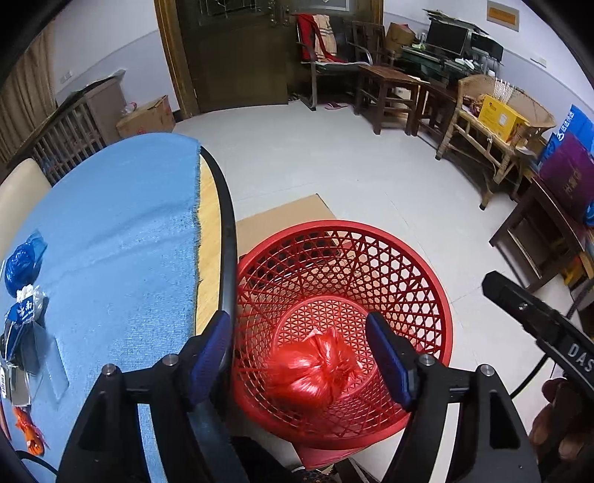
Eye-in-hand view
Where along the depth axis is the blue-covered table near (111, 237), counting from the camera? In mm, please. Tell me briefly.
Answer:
The blue-covered table near (111, 237) sits 212 millimeters from the camera.
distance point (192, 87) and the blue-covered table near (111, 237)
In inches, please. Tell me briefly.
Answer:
From point (192, 87) to the blue-covered table near (111, 237) it is 94.1 inches.
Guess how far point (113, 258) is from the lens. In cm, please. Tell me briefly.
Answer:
Looking through the camera, point (113, 258) is about 19.4 centimeters away.
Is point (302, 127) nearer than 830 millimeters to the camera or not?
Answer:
No.
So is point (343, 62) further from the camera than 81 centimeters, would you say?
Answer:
Yes.
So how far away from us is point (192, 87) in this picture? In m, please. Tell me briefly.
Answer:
The depth of point (192, 87) is 1.688 meters.
